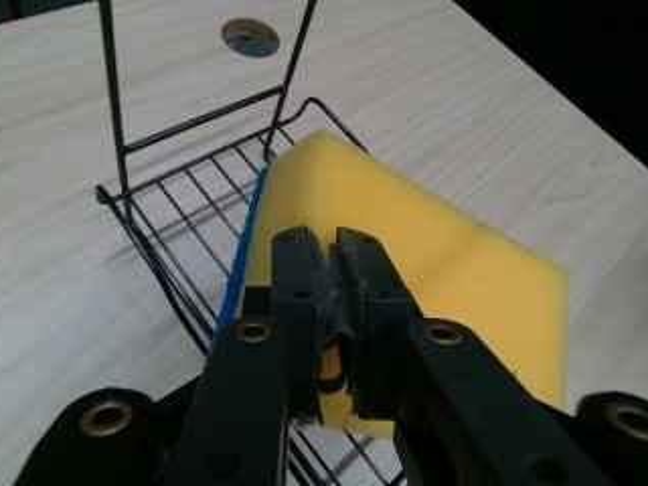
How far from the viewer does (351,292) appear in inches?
3.50

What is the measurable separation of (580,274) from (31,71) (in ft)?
1.384

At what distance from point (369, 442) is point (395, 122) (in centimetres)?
24.5

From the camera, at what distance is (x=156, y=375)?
0.722ft

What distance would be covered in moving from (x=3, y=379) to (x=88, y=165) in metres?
0.133

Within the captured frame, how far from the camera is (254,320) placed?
0.073m

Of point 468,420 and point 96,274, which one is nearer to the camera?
point 468,420

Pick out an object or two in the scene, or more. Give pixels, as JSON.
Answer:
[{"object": "sponge", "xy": [452, 274]}]

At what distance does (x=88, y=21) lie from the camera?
319 mm

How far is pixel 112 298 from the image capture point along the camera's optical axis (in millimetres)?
231

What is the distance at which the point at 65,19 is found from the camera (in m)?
0.313

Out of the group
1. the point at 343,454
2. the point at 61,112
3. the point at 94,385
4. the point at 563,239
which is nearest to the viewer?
the point at 94,385

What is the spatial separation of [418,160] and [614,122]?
1.601 feet

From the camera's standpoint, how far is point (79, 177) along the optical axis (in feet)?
0.845

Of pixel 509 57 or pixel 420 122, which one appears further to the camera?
pixel 509 57

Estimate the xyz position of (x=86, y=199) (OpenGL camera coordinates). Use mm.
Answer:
(-143, 26, -252)

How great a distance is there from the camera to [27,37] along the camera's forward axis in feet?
0.965

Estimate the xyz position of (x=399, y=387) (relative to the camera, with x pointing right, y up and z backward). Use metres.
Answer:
(0.013, -0.026, -0.079)
